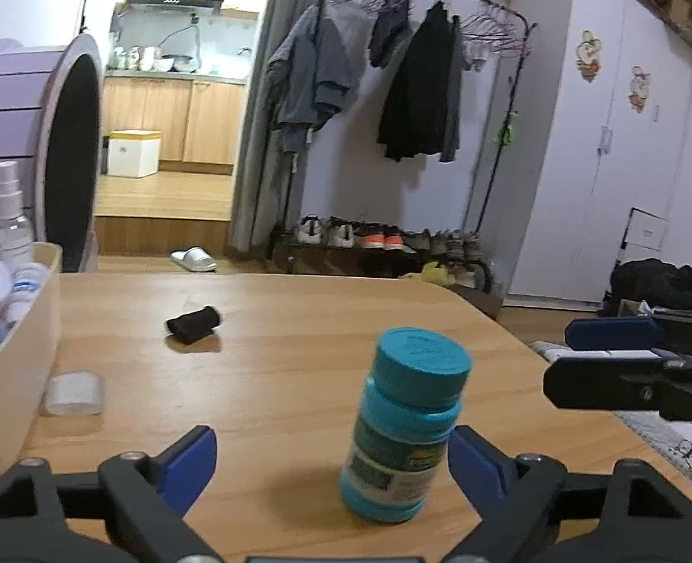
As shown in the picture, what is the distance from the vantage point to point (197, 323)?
34.9cm

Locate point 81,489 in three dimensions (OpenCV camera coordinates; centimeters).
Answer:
(-5.5, 4.2, 7.7)

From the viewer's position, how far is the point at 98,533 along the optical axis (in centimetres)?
16.7

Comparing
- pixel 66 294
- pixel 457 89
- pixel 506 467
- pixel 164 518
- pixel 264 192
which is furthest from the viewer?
pixel 264 192

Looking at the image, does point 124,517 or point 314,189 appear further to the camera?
point 314,189

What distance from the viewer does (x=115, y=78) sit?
2.89 metres

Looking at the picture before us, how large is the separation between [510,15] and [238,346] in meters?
2.27

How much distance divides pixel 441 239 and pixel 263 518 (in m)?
2.05

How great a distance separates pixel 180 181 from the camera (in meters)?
2.91

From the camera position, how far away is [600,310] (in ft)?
7.91

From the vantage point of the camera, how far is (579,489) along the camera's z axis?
8.7 centimetres

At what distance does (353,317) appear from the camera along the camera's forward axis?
17.55 inches

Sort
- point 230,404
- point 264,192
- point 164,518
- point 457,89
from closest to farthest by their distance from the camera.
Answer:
1. point 164,518
2. point 230,404
3. point 457,89
4. point 264,192

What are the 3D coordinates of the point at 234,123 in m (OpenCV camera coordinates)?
(-0.834, -1.206, 3.278)

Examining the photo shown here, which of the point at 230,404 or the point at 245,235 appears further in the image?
the point at 245,235

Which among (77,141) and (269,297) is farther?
(77,141)

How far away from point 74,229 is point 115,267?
14.04 inches

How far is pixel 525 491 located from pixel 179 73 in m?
3.62

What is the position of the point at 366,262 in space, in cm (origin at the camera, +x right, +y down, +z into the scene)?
(9.4, -8.9, 217.3)

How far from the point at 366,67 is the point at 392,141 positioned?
378mm

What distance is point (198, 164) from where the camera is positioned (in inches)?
130.49

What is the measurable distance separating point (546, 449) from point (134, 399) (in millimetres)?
281

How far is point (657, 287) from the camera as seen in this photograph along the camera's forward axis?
1.28 m
